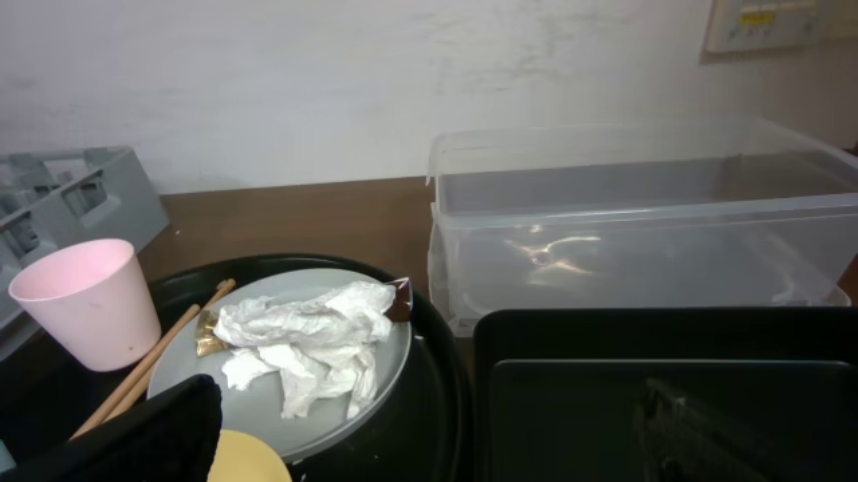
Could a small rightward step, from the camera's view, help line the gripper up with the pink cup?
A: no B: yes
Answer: A
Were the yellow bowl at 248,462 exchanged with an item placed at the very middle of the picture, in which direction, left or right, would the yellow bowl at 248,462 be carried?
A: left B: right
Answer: B
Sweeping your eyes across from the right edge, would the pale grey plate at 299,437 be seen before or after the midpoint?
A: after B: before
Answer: A
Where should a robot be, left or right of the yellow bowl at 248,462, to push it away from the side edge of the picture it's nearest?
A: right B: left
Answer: B
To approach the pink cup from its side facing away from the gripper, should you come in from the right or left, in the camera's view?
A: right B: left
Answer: B
